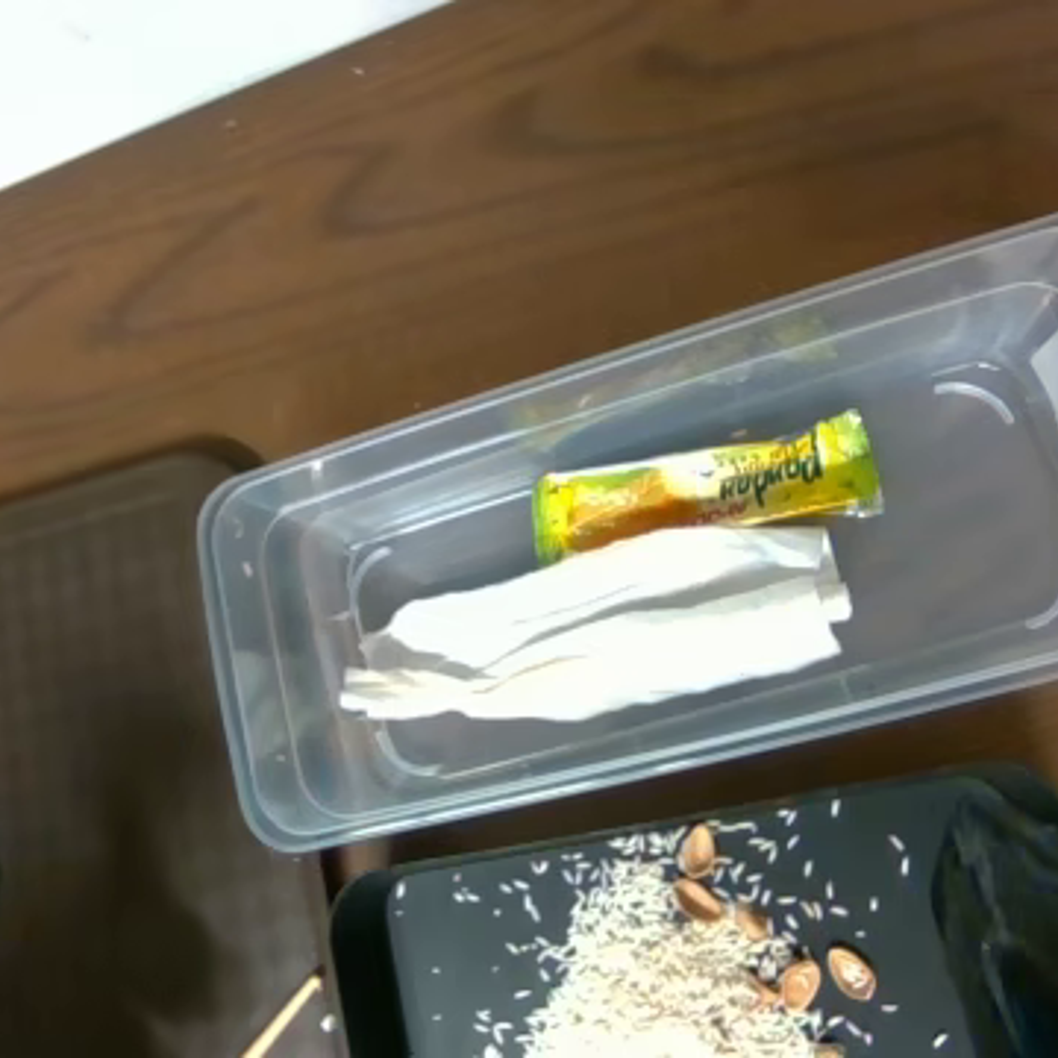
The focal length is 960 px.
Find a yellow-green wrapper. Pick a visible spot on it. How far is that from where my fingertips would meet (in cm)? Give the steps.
Where the fingertips would meet: at (451, 875), depth ≈ 9.5 cm
Yellow-green wrapper: at (797, 474), depth ≈ 36.4 cm
Forward = object depth - fingertip depth = 36.4 - 9.5 = 26.9 cm
Right of the fingertips ≈ 13.2 cm
Down from the fingertips ≈ -5.4 cm
Distance = √(forward² + right² + down²) = √(26.9² + 13.2² + (-5.4)²) = 30.4 cm
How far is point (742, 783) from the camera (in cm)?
37.4
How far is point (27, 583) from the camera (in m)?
0.48
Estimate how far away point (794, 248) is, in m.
0.40
